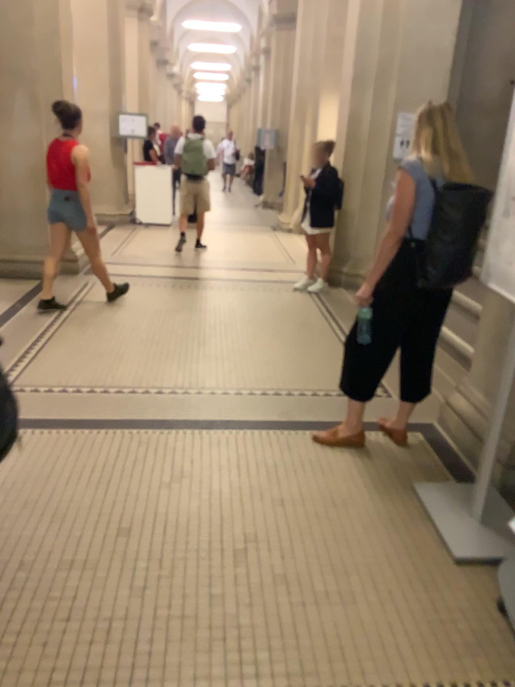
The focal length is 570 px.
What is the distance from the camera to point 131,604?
72.2 inches

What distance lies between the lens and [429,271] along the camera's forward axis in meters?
2.56

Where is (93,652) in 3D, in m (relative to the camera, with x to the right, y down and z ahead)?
(-0.47, 0.92, 1.65)

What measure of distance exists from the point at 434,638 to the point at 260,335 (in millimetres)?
2869

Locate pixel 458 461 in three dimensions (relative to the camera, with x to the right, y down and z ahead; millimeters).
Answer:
(982, 610, 2748)

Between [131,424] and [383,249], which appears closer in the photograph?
[383,249]

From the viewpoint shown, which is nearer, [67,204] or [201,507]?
[201,507]

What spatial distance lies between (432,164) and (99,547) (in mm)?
2084

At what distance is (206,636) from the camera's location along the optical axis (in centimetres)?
173

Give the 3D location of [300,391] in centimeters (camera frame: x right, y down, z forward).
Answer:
(27, 34, 348)

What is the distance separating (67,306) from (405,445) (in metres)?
3.18

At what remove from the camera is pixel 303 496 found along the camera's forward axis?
246 cm

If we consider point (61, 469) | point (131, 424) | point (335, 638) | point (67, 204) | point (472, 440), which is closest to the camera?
point (335, 638)

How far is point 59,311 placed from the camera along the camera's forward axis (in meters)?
4.70

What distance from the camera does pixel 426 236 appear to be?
8.32 feet

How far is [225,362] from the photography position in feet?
12.7

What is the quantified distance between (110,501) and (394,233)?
67.6 inches

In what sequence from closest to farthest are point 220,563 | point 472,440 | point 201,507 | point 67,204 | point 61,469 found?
point 220,563 < point 201,507 < point 61,469 < point 472,440 < point 67,204

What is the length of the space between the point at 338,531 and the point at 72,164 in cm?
366

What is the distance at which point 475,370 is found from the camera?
3.42 meters

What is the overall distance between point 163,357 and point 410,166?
2.11 metres

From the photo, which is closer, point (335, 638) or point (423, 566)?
point (335, 638)

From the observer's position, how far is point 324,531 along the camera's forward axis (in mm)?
2234
